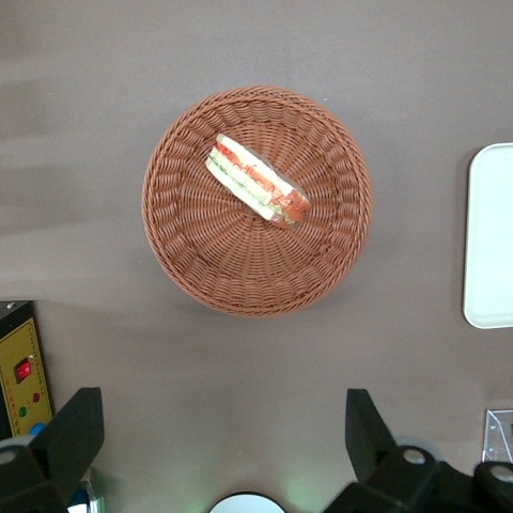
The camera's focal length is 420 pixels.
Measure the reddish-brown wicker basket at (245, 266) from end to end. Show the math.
Physical size ≈ 29.0 cm
Edge pixels: (142, 201), (371, 201)
Size in pixels = 371 − 142 = 229 px
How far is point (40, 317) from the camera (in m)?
0.631
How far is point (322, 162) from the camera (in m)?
0.552
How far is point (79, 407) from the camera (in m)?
0.130
